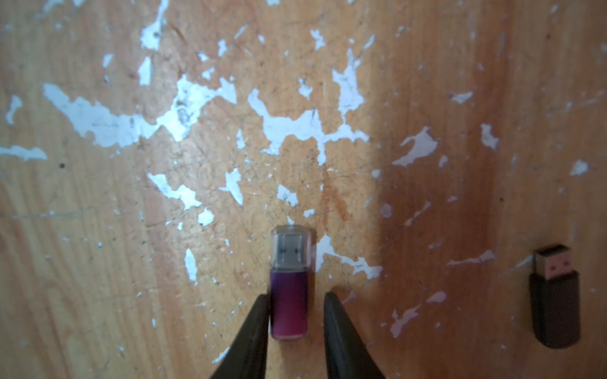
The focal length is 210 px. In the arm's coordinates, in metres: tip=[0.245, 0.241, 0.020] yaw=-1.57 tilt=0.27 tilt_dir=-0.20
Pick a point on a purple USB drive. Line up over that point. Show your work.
Purple USB drive: pixel (289, 305)
Where the gripper would land: (298, 306)
Error right in the image ≈ -0.005 m
Error up in the image ≈ 0.001 m
Image right, in the arm's axes = (cos(yaw), sin(yaw)) = (cos(-1.57), sin(-1.57)) = (0.001, -1.000)
Image up, in the arm's axes = (-sin(yaw), cos(yaw)) = (1.000, 0.001)
Move = error right × image right + error up × image up = -0.005 × (0.001, -1.000) + 0.001 × (1.000, 0.001) = (0.001, 0.005) m
New position = tip + move = (0.245, 0.241) + (0.001, 0.005) = (0.246, 0.246) m
Distance to move = √(0.001² + 0.005²) = 0.005 m
Already lined up (within 0.02 m)? 0.005 < 0.02, so yes
